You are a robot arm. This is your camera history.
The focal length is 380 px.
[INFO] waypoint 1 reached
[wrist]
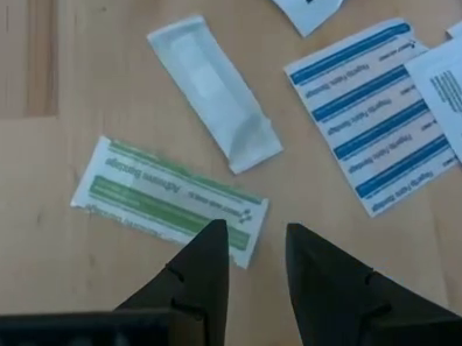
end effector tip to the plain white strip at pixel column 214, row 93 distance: 0.055 meters.
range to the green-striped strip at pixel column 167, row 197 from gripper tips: 0.035 meters.
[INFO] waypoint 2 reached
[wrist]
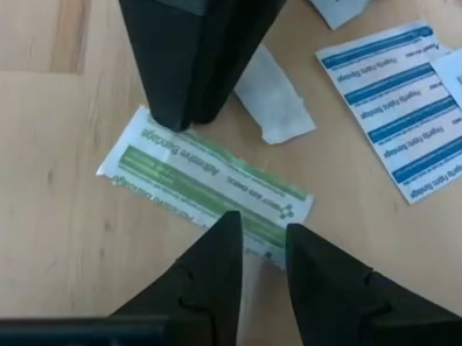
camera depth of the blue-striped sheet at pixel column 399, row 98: 0.139 meters.
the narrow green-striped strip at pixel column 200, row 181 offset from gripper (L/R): 0.018 meters left.
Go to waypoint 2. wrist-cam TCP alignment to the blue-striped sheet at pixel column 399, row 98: 0.053 meters right / 0.033 meters up.
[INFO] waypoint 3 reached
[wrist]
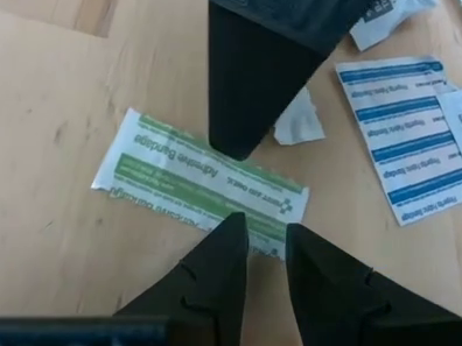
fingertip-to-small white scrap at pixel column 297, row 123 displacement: 0.014 meters right / 0.027 meters up / 0.030 meters forward.
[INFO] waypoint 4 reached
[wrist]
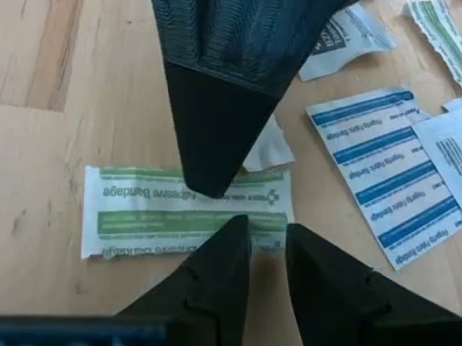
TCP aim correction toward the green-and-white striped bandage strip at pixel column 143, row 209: 0.033 meters left / 0.011 meters up.
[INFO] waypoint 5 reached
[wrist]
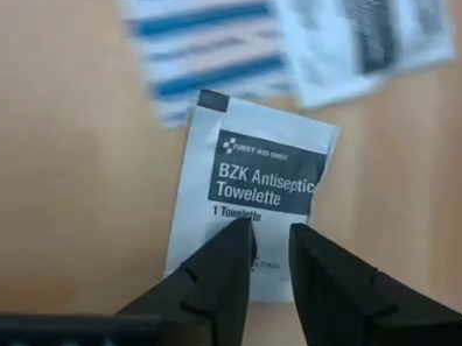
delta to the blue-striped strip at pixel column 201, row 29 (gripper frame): 0.017 meters left / 0.057 meters up / 0.003 meters forward.
